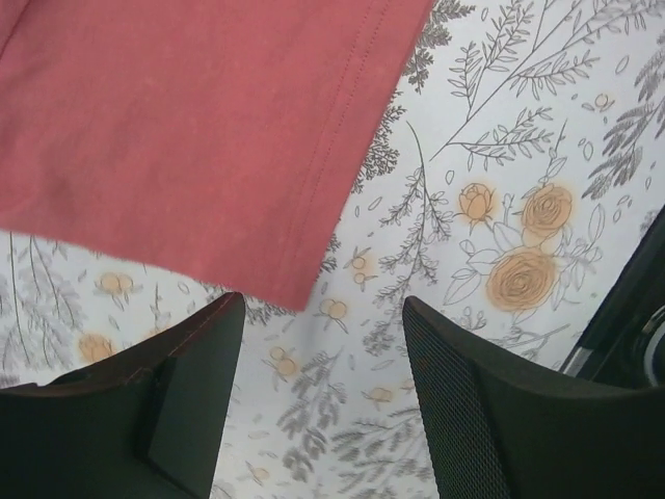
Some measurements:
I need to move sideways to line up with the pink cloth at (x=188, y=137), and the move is 6.1 centimetres to the left.
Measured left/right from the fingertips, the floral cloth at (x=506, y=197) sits 9.4 centimetres to the right.
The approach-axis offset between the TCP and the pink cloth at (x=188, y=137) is 7.8 centimetres.
